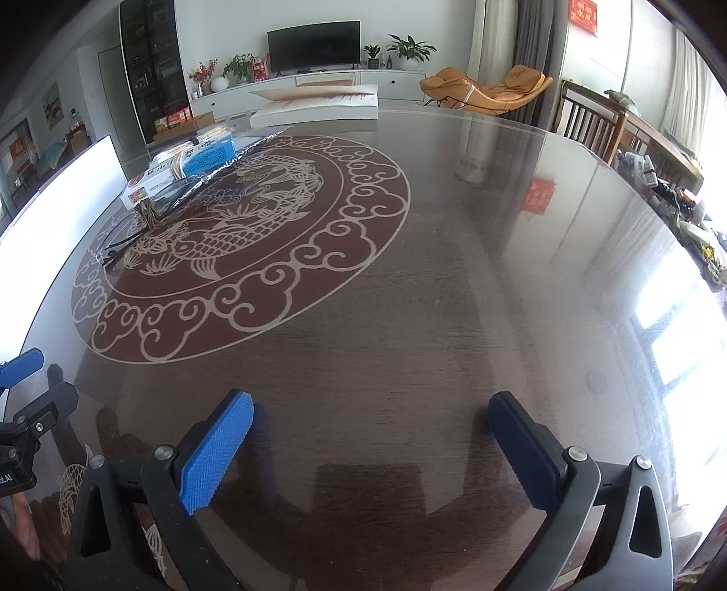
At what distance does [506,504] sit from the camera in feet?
0.279

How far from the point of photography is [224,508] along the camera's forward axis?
0.084 metres

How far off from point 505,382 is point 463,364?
2.2 centimetres

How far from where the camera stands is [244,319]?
0.456 ft

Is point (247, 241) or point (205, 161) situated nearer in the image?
point (247, 241)

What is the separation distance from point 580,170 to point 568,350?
0.369m

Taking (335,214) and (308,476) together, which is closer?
(308,476)

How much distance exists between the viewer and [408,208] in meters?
0.196

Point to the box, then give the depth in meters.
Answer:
(191, 166), 0.216 meters

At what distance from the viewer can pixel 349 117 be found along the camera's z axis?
1.137ft

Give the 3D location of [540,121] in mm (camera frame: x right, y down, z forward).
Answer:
(1449, -1599, 1595)

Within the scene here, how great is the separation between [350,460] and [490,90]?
2367mm

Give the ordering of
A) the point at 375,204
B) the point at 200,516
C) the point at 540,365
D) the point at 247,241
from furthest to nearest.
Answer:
the point at 375,204 → the point at 247,241 → the point at 540,365 → the point at 200,516

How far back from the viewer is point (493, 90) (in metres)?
1.430

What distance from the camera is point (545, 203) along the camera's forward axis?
0.710 ft

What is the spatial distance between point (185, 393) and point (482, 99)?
6.635 ft

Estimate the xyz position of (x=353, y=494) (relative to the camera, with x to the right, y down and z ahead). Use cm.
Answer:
(-0.6, 7.0, 9.2)

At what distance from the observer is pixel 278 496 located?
9.0cm
